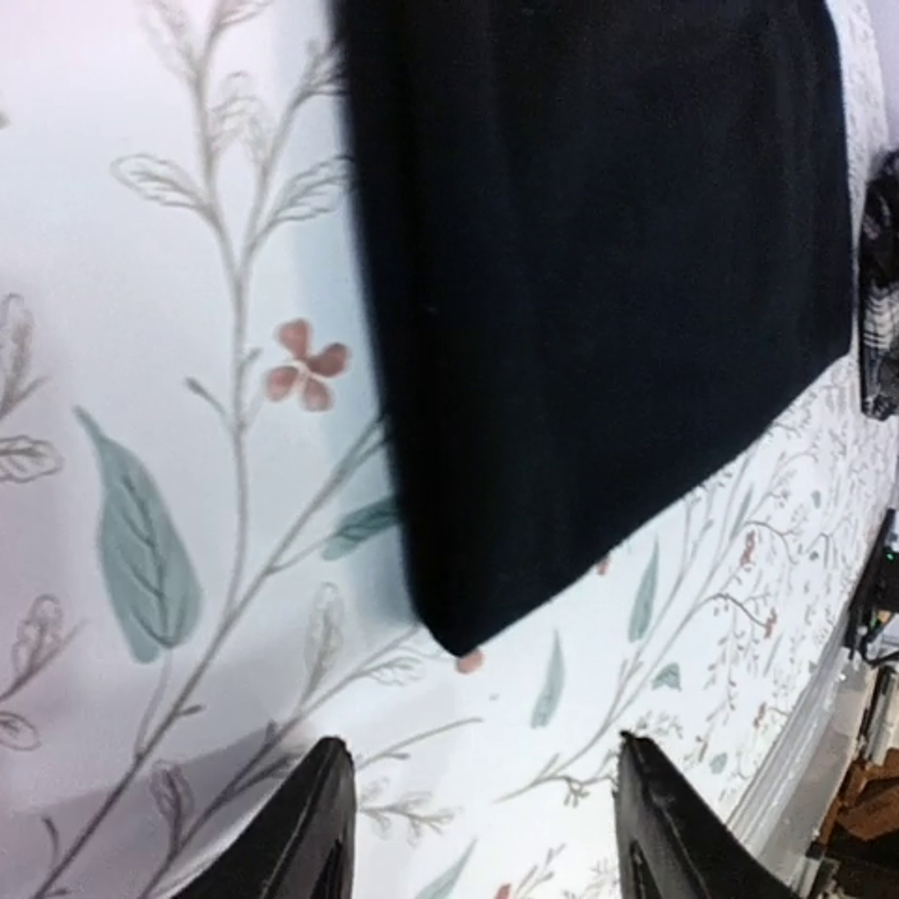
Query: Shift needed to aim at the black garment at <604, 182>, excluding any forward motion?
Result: 2.5 centimeters to the right, 8.2 centimeters up.
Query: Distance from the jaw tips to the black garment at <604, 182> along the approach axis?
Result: 7.8 centimeters.
